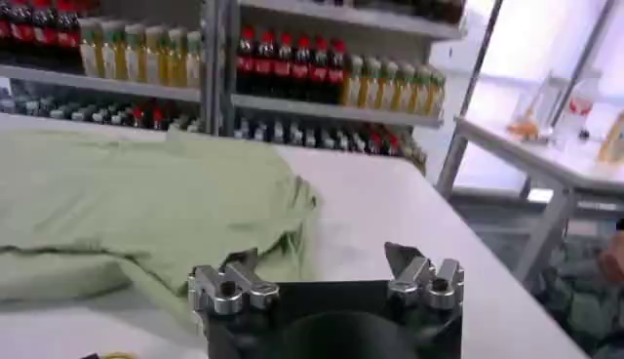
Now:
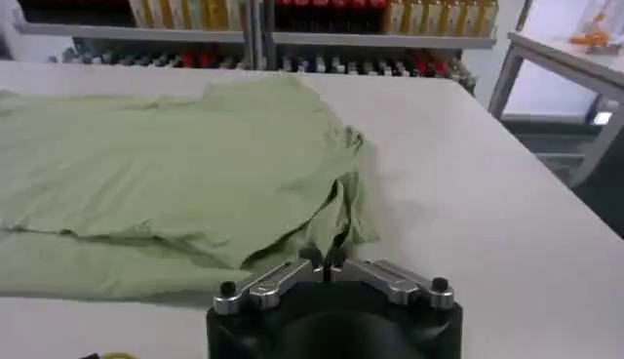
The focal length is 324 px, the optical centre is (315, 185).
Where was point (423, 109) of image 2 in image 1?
[378, 193]
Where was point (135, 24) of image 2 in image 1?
[84, 73]
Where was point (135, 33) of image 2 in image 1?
[84, 81]
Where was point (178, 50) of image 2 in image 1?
[130, 102]
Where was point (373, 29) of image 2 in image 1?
[332, 101]
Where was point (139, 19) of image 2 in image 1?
[89, 69]
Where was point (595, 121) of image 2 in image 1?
[529, 196]
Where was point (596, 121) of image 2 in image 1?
[530, 196]
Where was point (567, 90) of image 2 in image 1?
[505, 168]
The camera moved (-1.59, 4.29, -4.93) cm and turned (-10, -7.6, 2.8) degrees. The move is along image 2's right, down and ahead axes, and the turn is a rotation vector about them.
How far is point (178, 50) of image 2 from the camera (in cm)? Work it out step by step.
Match in image 1: (130, 102)
Lens distortion: small
Without the rotation = (130, 102) rotated by (10, 7.6, -2.8) degrees = (170, 54)
Parallax in x = 170 - 178 = -8 px, too small to triangulate
Depth by eye ~ 149.2 cm
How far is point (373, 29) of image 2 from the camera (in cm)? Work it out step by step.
Match in image 1: (332, 101)
Lens distortion: small
Without the rotation = (332, 101) rotated by (10, 7.6, -2.8) degrees = (372, 33)
Parallax in y = 33 - 29 = 4 px, too small to triangulate
Depth by eye ~ 128.4 cm
